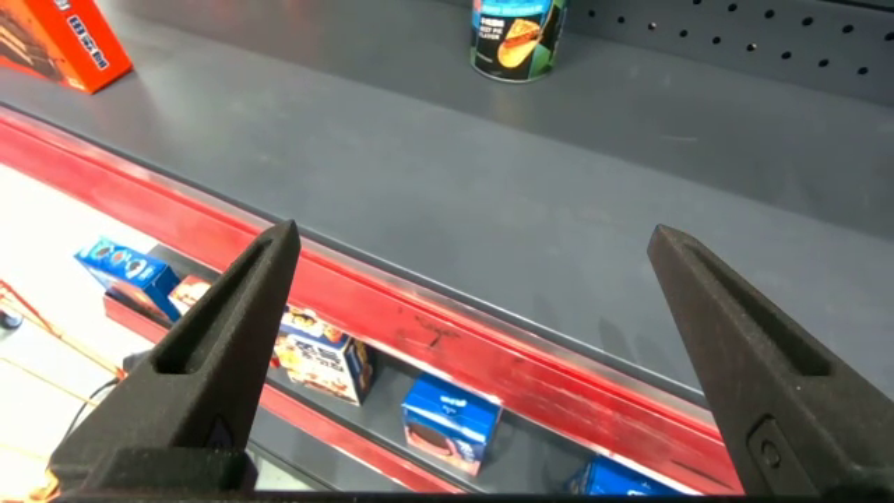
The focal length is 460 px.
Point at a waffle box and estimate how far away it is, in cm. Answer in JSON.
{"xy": [451, 418], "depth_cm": 46.4}
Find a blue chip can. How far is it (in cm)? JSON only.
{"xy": [517, 25], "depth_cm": 33.0}
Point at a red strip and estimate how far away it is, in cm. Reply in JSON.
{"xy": [556, 393], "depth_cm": 25.0}
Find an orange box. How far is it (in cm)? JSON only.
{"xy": [60, 46], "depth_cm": 30.9}
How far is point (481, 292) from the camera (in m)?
0.252
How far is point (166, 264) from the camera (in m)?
0.636
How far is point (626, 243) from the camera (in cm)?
27.9
